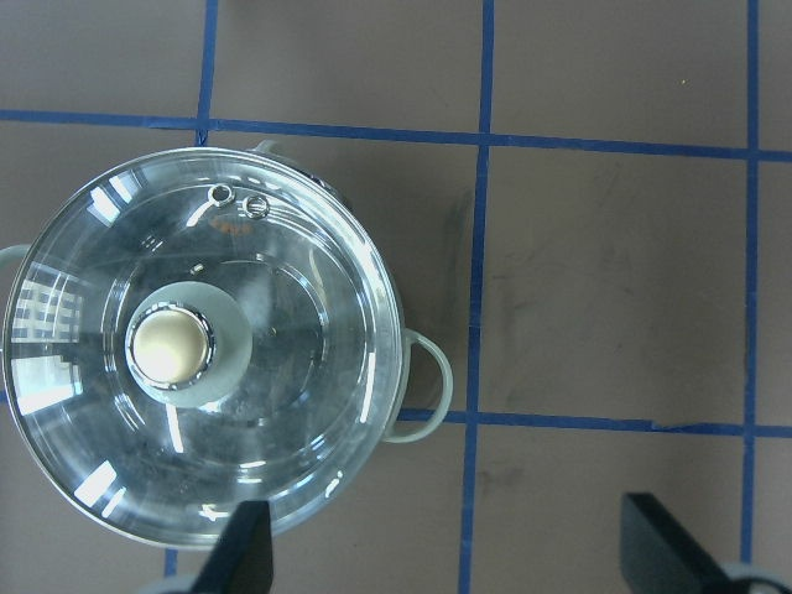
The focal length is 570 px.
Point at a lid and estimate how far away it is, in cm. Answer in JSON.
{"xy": [202, 353], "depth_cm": 28.5}
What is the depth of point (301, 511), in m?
0.337
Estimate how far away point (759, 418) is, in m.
0.487
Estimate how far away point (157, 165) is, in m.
0.352
